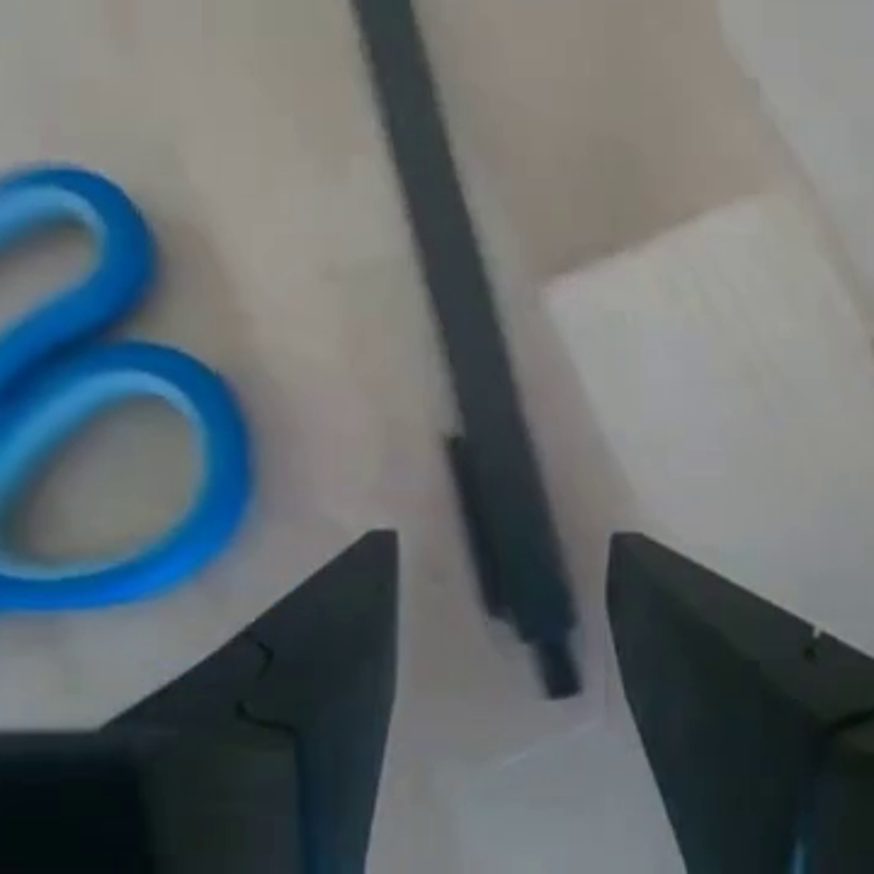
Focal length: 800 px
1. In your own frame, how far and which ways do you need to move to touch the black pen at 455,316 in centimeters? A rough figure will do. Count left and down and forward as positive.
+1, -3, +4
